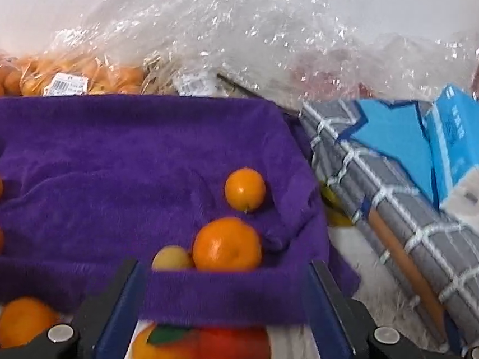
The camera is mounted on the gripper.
To bring the purple towel at [109, 179] to the large orange at [246, 189], should the robot move it toward the left or the right side of the image? Right.
Consider the yellowish fruit at [171, 257]. Is the large orange at [246, 189] to its right or its left in the image? Right.
Looking at the picture, is the yellowish fruit at [171, 257] down or up from the large orange at [246, 189]? Just say which. Down.
Looking at the frame, which way is the purple towel at [109, 179] from the yellowish fruit at [171, 257], up or down? Up.
